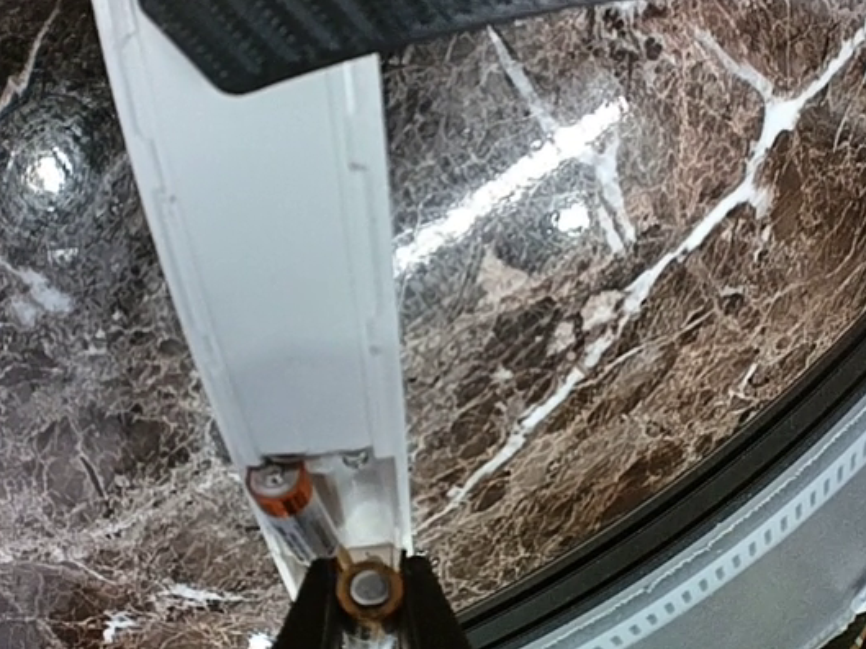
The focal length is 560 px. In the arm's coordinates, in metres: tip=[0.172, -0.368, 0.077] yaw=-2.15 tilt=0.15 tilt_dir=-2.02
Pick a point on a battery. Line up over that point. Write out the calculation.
Battery: at (282, 490)
Going straight down, the gripper lands at: (371, 578)
Offset right in the picture ≈ -0.014 m
Offset up in the picture ≈ 0.022 m
Picture right, in the arm's axes = (cos(yaw), sin(yaw)) = (cos(-2.15), sin(-2.15)) = (-0.547, -0.837)
Picture up, in the arm's axes = (-sin(yaw), cos(yaw)) = (0.837, -0.547)
Move = offset right * picture right + offset up * picture up = -0.014 * (-0.547, -0.837) + 0.022 * (0.837, -0.547) = (0.026, 0.000) m
Goal = tip + move = (0.172, -0.368) + (0.026, 0.000) = (0.198, -0.368) m
Distance to move = sqrt(0.026^2 + 0.000^2) = 0.026 m
Lined up before moving (within 0.02 m)? 0.026 >= 0.02, so no
